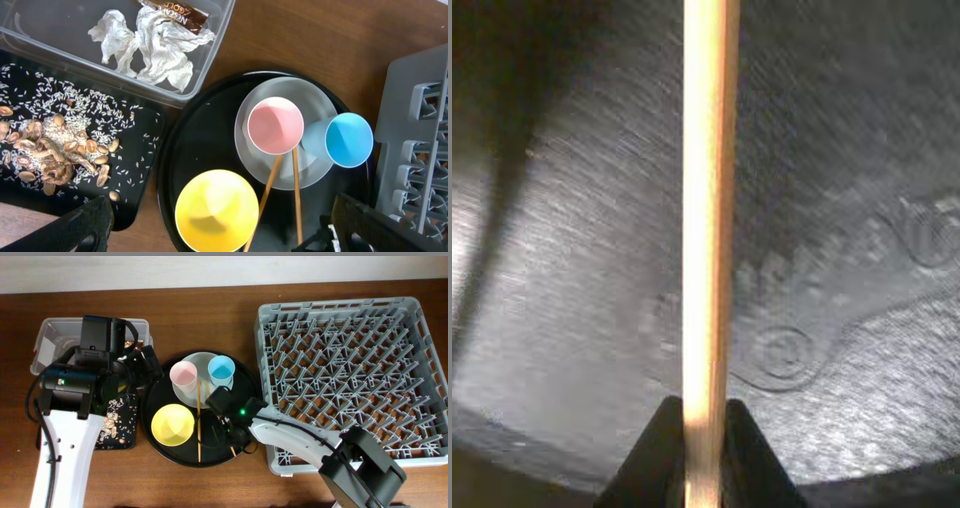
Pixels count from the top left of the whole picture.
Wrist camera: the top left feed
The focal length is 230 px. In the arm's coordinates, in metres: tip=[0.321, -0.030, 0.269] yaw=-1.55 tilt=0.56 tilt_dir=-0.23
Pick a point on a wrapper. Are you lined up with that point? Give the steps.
Wrapper: at (177, 14)
Going straight down, the gripper lands at: (196, 161)
Offset right in the picture ≈ -0.034 m
Offset up in the picture ≈ 0.226 m
Picture right, in the arm's axes = (cos(yaw), sin(yaw)) = (cos(-1.55), sin(-1.55)) = (0.021, -1.000)
Picture up, in the arm's axes = (-sin(yaw), cos(yaw)) = (1.000, 0.021)
Move = offset right * picture right + offset up * picture up = -0.034 * (0.021, -1.000) + 0.226 * (1.000, 0.021) = (0.225, 0.039) m
Target = tip + move = (0.321, -0.030) + (0.225, 0.039) = (0.546, 0.009) m
Distance to move = sqrt(0.225^2 + 0.039^2) = 0.228 m
Lined up (within 0.02 m)? 0.228 >= 0.02, so no
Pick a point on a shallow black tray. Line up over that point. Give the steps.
Shallow black tray: at (140, 189)
Going straight down, the gripper lands at: (196, 161)
Offset right in the picture ≈ -0.086 m
Offset up in the picture ≈ -0.042 m
Picture right, in the arm's axes = (cos(yaw), sin(yaw)) = (cos(-1.55), sin(-1.55)) = (0.021, -1.000)
Picture up, in the arm's axes = (-sin(yaw), cos(yaw)) = (1.000, 0.021)
Move = offset right * picture right + offset up * picture up = -0.086 * (0.021, -1.000) + (-0.042) * (1.000, 0.021) = (-0.044, 0.085) m
Target = tip + move = (0.321, -0.030) + (-0.044, 0.085) = (0.277, 0.055) m
Distance to move = sqrt((-0.044)^2 + 0.085^2) = 0.096 m
Already lined up (within 0.02 m)? 0.096 >= 0.02, so no
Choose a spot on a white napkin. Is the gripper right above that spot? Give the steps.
White napkin: at (157, 48)
Going straight down, the gripper lands at: (196, 161)
Offset right in the picture ≈ -0.063 m
Offset up in the picture ≈ 0.171 m
Picture right, in the arm's axes = (cos(yaw), sin(yaw)) = (cos(-1.55), sin(-1.55)) = (0.021, -1.000)
Picture up, in the arm's axes = (-sin(yaw), cos(yaw)) = (1.000, 0.021)
Move = offset right * picture right + offset up * picture up = -0.063 * (0.021, -1.000) + 0.171 * (1.000, 0.021) = (0.170, 0.067) m
Target = tip + move = (0.321, -0.030) + (0.170, 0.067) = (0.491, 0.037) m
Distance to move = sqrt(0.170^2 + 0.067^2) = 0.183 m
Lined up (within 0.02 m)? 0.183 >= 0.02, so no
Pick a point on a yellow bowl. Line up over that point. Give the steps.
Yellow bowl: at (215, 209)
Going straight down, the gripper lands at: (196, 161)
Offset right in the picture ≈ 0.030 m
Offset up in the picture ≈ -0.076 m
Picture right, in the arm's axes = (cos(yaw), sin(yaw)) = (cos(-1.55), sin(-1.55)) = (0.021, -1.000)
Picture up, in the arm's axes = (-sin(yaw), cos(yaw)) = (1.000, 0.021)
Move = offset right * picture right + offset up * picture up = 0.030 * (0.021, -1.000) + (-0.076) * (1.000, 0.021) = (-0.075, -0.032) m
Target = tip + move = (0.321, -0.030) + (-0.075, -0.032) = (0.246, -0.062) m
Distance to move = sqrt((-0.075)^2 + (-0.032)^2) = 0.082 m
Already lined up (within 0.02 m)? 0.082 >= 0.02, so no
